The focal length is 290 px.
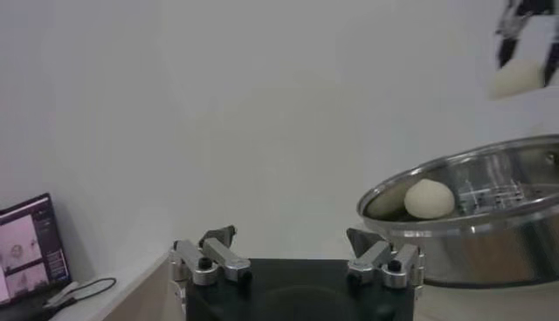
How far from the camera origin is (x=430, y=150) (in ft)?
2.330

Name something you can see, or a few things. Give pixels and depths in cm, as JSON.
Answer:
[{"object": "carried bun", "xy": [517, 78], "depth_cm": 41.0}]

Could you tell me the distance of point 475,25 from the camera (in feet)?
2.249

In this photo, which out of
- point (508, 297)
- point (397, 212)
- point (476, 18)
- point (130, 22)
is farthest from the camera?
point (130, 22)

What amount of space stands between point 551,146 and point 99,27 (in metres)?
0.992

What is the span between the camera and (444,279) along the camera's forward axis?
0.984 feet

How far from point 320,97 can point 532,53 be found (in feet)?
1.666

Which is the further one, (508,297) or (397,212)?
(397,212)

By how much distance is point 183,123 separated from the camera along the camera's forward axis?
2.466ft

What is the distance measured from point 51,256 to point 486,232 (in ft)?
3.064

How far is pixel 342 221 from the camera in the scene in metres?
0.734

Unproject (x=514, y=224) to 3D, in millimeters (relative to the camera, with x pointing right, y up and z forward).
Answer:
(212, -53, 257)

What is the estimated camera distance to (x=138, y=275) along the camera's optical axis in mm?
630

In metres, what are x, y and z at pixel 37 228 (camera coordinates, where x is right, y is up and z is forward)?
(-0.640, -0.168, 0.753)

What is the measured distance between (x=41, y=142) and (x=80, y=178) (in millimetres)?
147

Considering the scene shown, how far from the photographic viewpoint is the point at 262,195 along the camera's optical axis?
2.448 feet

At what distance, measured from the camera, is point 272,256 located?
748 mm

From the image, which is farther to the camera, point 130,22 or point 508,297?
point 130,22
